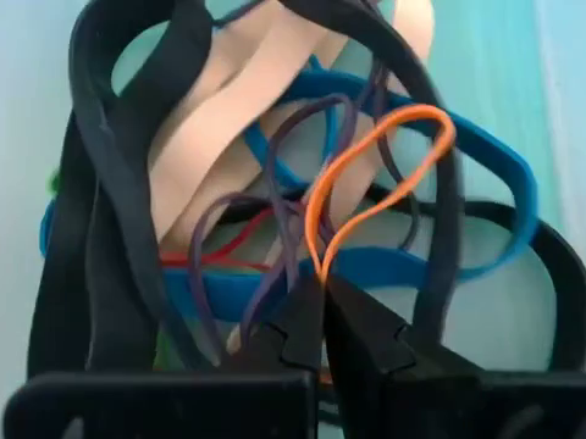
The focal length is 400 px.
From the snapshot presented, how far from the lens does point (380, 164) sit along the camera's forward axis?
0.412 feet

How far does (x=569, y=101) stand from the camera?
14.9 centimetres

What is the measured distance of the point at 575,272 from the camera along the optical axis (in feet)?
0.41

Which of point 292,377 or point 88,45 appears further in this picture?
point 88,45

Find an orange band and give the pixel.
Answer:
(377, 172)

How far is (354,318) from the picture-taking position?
0.08 meters

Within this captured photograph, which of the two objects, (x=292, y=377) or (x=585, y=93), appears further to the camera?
(x=585, y=93)

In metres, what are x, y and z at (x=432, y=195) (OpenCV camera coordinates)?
(0.047, -0.008, 0.135)

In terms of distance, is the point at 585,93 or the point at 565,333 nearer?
the point at 565,333

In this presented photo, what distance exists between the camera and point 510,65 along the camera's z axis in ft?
0.50

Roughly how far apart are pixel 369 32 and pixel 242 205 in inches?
2.55

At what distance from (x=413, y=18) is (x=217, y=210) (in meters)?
0.09

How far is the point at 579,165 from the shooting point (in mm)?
142

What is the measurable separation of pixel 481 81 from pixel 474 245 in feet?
0.21

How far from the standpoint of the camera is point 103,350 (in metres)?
0.10

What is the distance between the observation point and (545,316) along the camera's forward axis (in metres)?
0.13

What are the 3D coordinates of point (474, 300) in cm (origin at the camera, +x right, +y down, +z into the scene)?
(5.9, 2.6, 13.0)
